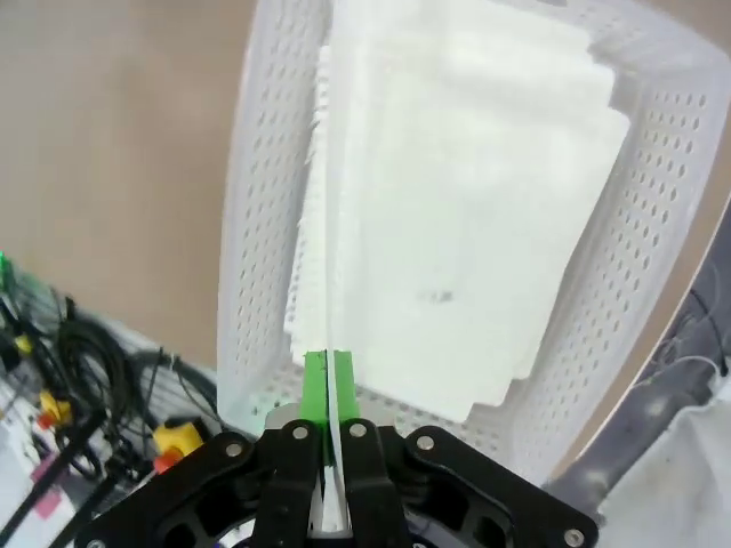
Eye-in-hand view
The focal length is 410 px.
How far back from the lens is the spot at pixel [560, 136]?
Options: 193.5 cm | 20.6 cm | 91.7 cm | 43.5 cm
20.6 cm

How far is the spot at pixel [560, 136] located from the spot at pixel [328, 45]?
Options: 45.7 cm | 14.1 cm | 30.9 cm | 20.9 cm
14.1 cm

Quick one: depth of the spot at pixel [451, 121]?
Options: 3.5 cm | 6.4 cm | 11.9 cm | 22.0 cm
22.0 cm

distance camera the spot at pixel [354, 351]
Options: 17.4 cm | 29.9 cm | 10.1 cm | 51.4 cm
29.9 cm

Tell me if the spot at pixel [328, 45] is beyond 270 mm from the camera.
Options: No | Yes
No

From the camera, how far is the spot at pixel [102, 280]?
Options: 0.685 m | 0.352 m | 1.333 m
0.352 m

